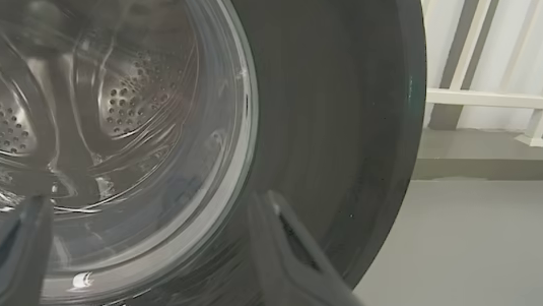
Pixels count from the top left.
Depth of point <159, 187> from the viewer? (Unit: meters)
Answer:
The camera is 0.42 m from point <159, 187>.
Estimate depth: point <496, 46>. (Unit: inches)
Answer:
72 in from the camera.
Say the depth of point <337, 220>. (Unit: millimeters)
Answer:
That's 354 mm.
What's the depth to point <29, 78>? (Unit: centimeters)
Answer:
That's 37 cm.
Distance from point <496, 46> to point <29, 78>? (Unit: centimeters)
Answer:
Approximately 175 cm.
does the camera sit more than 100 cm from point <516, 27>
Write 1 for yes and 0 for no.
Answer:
1
